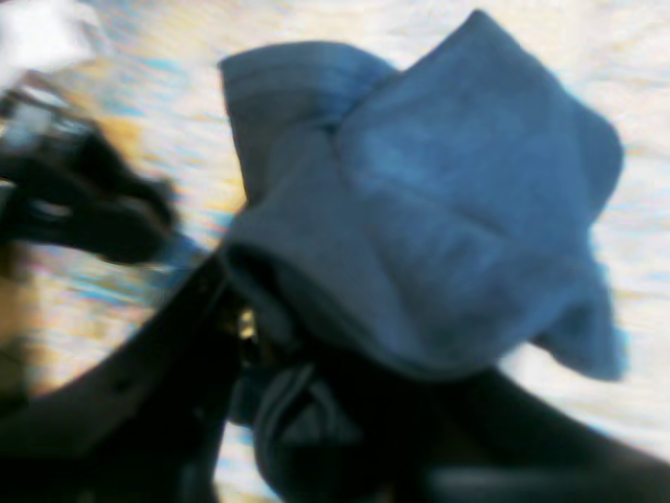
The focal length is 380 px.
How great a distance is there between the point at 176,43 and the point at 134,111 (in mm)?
89

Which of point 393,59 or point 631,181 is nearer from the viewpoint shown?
point 631,181

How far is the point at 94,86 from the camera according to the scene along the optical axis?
0.36m

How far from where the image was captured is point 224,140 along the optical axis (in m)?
0.33

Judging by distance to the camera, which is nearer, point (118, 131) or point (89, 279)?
point (89, 279)

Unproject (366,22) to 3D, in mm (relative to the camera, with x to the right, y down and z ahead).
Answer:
(28, -214, 363)

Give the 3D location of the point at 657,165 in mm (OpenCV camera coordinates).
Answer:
(220, -59, 283)

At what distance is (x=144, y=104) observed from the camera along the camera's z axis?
349mm

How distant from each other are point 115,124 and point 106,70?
0.251ft

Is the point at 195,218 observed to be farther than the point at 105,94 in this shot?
No

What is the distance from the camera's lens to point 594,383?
9.41 inches

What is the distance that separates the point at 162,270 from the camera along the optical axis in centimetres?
28.5

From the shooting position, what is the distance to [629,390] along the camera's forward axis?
0.778 feet

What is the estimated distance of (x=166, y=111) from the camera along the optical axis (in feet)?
1.13

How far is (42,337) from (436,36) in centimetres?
41.1

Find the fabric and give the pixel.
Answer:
(421, 230)

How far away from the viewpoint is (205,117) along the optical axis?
337mm
